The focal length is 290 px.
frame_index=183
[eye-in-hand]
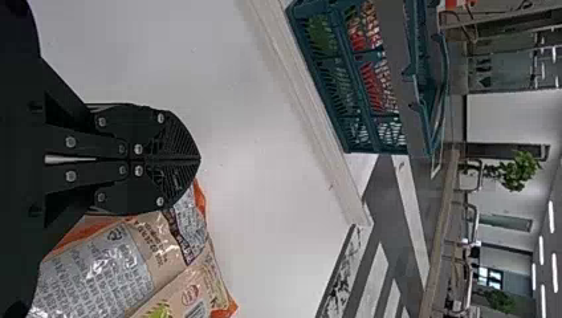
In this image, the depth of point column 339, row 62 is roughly 0.44 metres.
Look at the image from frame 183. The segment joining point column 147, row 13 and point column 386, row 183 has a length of 3.26 metres.
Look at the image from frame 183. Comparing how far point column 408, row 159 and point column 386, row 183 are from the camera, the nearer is point column 386, row 183.
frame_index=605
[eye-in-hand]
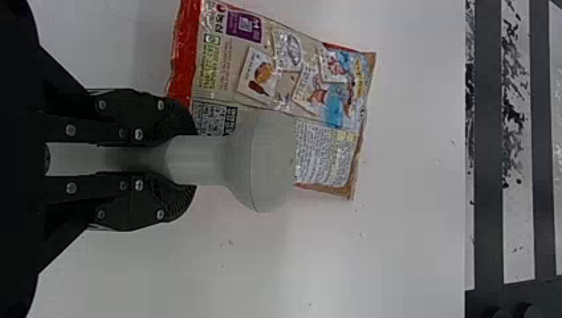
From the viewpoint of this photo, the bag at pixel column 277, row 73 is 0.25 metres away.
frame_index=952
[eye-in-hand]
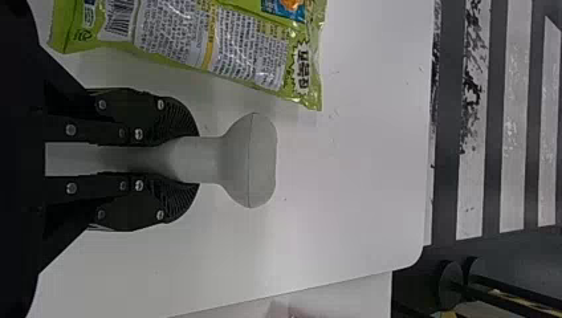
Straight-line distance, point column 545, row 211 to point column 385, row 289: 3.69 metres.
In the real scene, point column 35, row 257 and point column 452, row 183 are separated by 2.27 metres, point to point.
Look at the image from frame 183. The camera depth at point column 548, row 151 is 7.42 metres.
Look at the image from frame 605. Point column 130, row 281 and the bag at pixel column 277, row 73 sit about 0.21 metres from each other.
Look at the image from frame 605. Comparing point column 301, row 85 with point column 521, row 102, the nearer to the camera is point column 301, row 85.
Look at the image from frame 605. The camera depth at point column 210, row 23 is 0.22 metres.
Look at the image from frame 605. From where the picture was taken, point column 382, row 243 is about 0.36 metres away.
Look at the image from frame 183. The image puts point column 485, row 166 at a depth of 7.51 metres.
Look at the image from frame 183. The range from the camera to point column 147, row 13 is 0.25 metres.
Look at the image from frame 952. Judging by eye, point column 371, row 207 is 0.40 metres from the camera.
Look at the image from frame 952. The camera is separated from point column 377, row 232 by 0.41 metres.
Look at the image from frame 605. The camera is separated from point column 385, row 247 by 0.37 metres.
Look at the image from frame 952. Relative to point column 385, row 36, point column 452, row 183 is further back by 1.58 metres.
